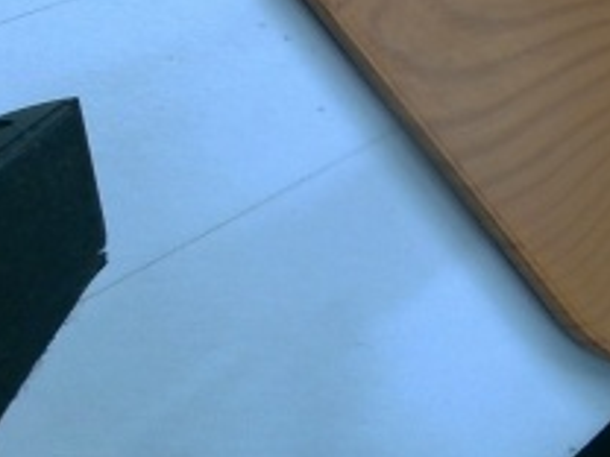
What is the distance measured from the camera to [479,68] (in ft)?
0.697

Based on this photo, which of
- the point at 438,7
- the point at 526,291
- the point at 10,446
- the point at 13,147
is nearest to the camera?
the point at 13,147

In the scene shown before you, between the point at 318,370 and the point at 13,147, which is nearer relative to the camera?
the point at 13,147

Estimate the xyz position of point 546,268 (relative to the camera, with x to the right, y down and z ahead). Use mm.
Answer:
(73, 12, 187)

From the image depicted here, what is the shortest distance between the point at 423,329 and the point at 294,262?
41 millimetres

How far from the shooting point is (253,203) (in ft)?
0.618

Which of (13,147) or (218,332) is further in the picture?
(218,332)

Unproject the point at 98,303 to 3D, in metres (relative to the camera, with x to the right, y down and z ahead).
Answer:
(-0.053, 0.019, 0.173)

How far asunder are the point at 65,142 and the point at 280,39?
14.2 cm

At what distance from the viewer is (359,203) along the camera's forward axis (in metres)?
0.193

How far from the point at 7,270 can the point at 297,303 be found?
110mm

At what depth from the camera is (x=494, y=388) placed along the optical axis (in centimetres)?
17.5

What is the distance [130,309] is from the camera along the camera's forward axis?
0.173 metres

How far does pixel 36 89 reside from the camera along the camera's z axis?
19.4 cm

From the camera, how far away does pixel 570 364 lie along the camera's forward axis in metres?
0.181

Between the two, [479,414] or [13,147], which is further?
[479,414]

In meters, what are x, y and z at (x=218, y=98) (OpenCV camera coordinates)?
(-0.027, -0.041, 0.201)

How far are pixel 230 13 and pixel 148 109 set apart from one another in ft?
0.152

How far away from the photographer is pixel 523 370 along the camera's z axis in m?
0.178

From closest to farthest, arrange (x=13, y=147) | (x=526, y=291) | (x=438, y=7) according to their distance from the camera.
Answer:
1. (x=13, y=147)
2. (x=526, y=291)
3. (x=438, y=7)

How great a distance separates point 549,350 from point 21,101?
0.558ft

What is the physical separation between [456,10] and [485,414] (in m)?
0.138

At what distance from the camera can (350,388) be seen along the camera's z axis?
17.1 centimetres
